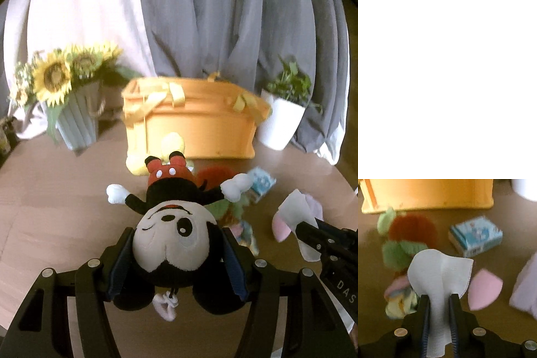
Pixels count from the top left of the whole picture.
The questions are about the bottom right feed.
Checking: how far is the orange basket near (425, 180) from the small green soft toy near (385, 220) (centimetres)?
10.6 centimetres.
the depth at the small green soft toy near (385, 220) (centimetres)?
29.3 centimetres.
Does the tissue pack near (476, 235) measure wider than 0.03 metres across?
Yes.
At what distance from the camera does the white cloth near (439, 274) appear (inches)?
5.0 inches.
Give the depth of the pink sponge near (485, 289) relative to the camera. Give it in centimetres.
19.0 centimetres.
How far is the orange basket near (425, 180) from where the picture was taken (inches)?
11.9 inches.
